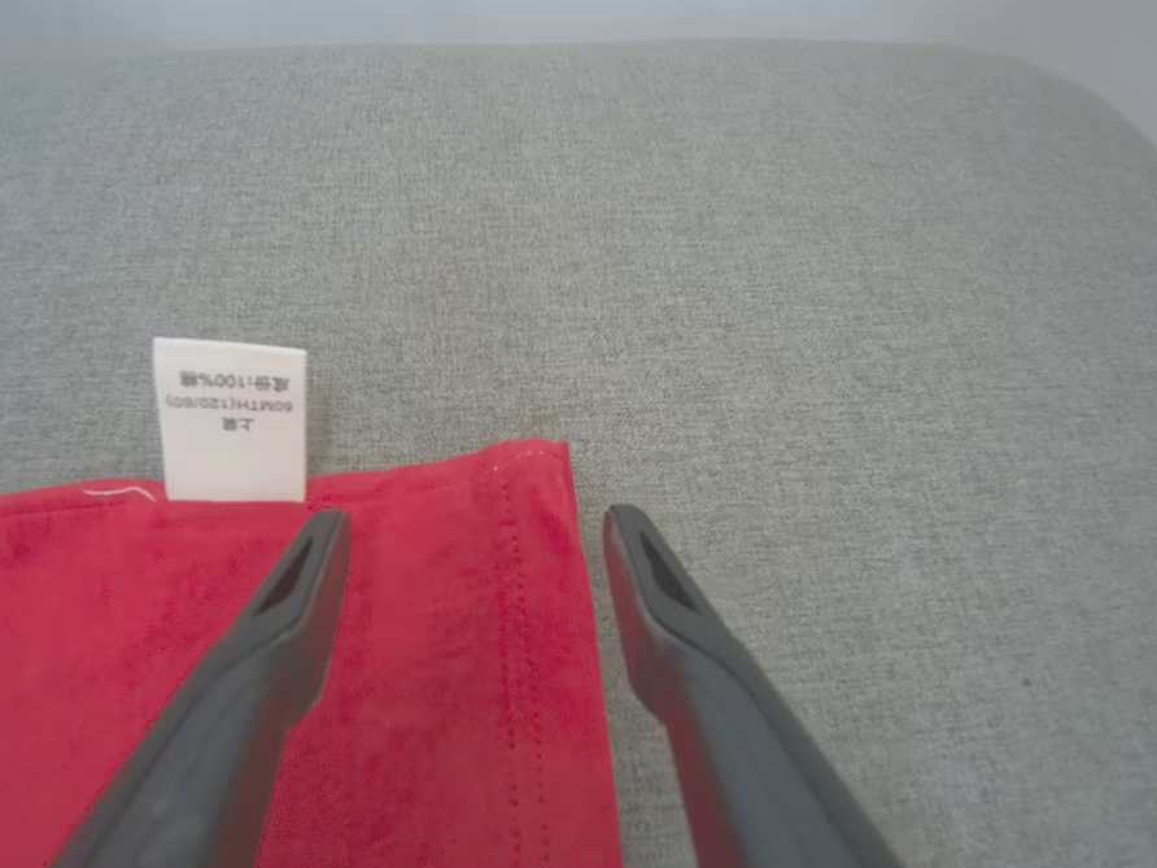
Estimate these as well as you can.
The grey cushion or the white care label: which one is farther away from the camera? -> grey cushion
narrower than 5 centimeters, the white care label? -> Yes
